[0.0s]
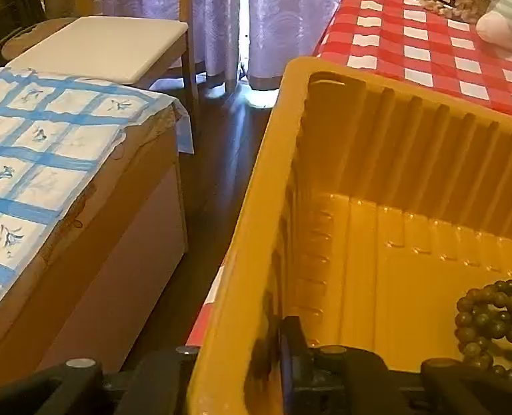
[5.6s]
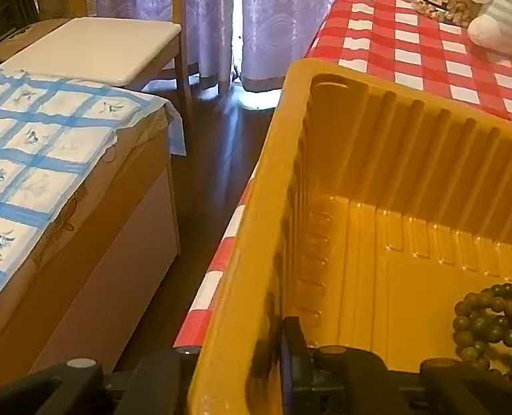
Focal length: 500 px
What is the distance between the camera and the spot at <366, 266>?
23.6 centimeters
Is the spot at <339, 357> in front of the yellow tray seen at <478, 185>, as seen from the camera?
yep
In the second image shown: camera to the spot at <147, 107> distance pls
89.4 centimeters
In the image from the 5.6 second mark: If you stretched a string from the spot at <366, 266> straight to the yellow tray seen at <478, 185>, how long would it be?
8.2 centimeters
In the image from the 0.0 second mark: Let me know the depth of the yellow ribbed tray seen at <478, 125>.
24.1 centimeters
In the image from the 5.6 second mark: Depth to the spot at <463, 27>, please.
54.4 centimeters
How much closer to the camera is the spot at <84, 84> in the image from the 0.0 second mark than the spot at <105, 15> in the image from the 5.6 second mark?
74.0 centimeters
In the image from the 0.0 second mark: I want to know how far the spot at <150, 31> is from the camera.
130.1 centimeters
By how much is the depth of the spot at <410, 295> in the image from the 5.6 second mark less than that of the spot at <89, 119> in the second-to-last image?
62.3 centimeters
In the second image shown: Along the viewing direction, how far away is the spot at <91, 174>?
75.5 centimeters
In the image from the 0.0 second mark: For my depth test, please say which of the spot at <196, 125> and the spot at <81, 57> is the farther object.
the spot at <196, 125>
